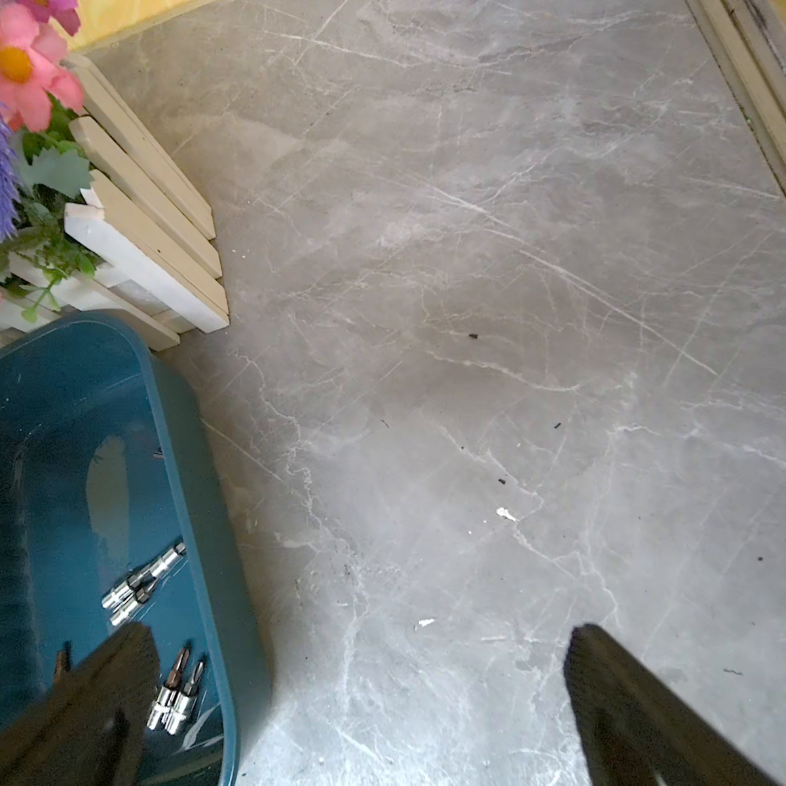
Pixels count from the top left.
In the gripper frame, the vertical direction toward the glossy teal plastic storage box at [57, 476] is down.
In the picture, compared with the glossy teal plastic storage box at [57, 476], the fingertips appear lower.
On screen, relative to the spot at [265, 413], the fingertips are lower.
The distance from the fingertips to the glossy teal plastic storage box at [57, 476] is 28.4 centimeters.
